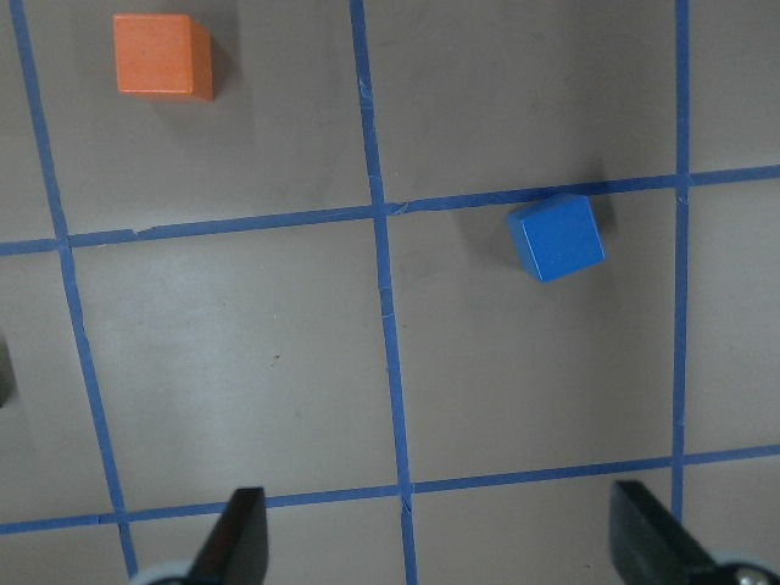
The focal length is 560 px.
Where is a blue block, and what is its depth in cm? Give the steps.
Location: (556, 238)
Endpoints: (517, 251), (594, 222)
Apparent span = sqrt((594 - 517)**2 + (251 - 222)**2) = 82 px
Real span ~ 6.0 cm
Depth = focal length * real span / apparent span = 560 * 6.0 / 82 = 41.0 cm
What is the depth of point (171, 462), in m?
0.474
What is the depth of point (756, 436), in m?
0.485
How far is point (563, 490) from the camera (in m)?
0.490
